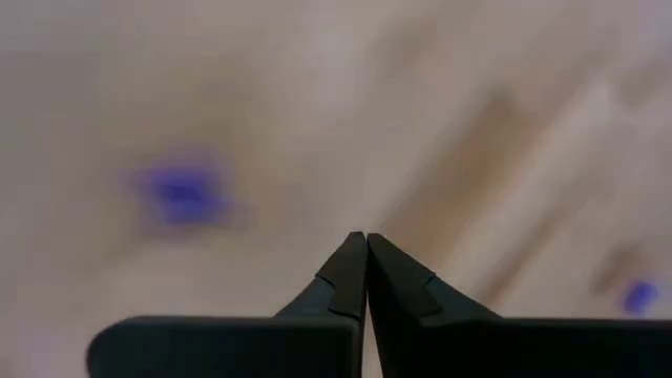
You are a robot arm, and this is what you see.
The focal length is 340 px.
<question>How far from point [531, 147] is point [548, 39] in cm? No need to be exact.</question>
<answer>5 centimetres</answer>
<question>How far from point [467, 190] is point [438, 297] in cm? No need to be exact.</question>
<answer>10 centimetres</answer>
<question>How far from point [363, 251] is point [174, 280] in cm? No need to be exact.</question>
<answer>7 centimetres</answer>
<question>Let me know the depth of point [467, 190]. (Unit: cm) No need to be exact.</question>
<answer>15 centimetres</answer>
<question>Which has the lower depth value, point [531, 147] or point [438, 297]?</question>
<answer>Point [438, 297]</answer>
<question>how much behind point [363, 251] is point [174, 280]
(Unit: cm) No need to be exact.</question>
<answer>3 centimetres</answer>
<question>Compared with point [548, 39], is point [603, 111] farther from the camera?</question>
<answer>Yes</answer>
